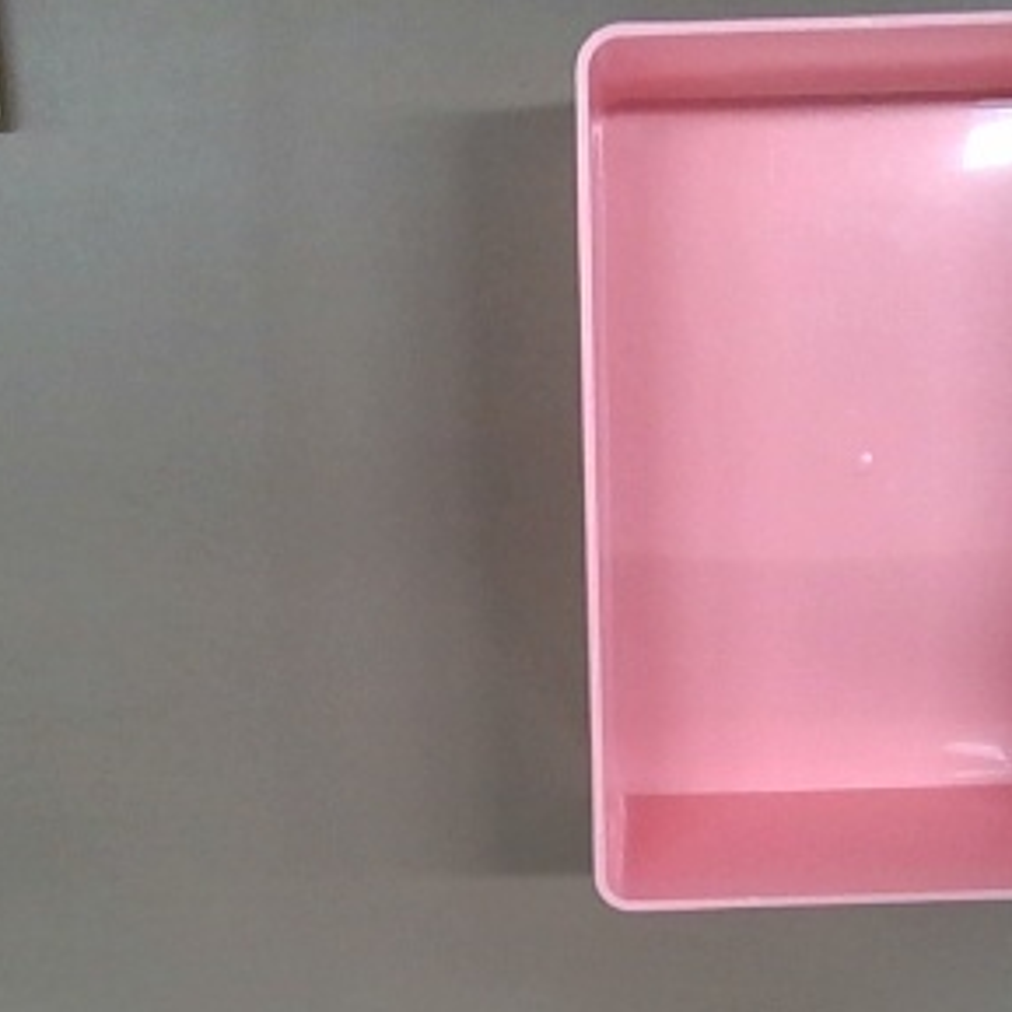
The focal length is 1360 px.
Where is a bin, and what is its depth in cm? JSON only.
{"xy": [887, 449], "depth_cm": 58.3}
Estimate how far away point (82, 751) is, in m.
0.623
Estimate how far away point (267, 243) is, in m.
0.560
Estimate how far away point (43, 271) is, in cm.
56.3
